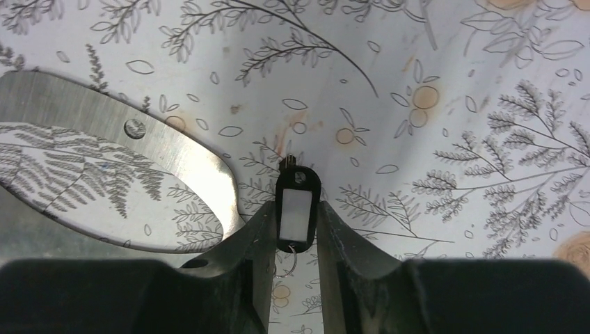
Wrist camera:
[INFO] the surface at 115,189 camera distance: 5.6 inches.
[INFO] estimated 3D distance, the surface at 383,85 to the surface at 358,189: 2.1 inches.
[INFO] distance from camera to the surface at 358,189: 6.2 inches.
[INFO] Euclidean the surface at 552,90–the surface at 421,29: 3.0 inches.
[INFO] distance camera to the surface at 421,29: 5.2 inches.
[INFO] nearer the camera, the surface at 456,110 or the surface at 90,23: The surface at 90,23.
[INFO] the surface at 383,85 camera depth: 5.5 inches.
